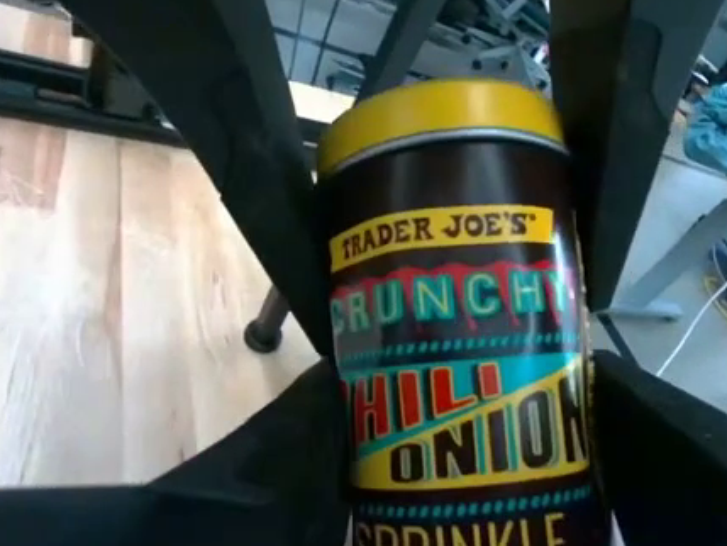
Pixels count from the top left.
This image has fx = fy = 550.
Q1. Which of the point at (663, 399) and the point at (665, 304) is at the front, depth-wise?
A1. The point at (663, 399)

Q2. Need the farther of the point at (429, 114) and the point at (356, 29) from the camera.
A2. The point at (356, 29)

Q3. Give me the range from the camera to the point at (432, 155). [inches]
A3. About 3.4 inches

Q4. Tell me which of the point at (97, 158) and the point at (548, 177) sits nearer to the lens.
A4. The point at (548, 177)

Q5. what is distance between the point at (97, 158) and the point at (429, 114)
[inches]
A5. About 20.0 inches

